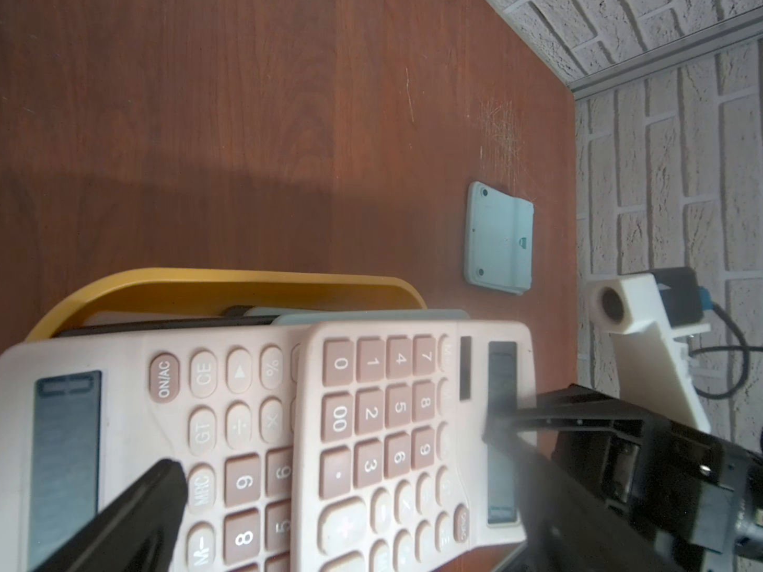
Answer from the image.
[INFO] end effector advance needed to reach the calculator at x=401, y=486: 4.5 cm
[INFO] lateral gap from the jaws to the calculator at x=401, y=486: right by 2.3 cm
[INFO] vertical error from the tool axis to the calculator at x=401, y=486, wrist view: down by 7.7 cm
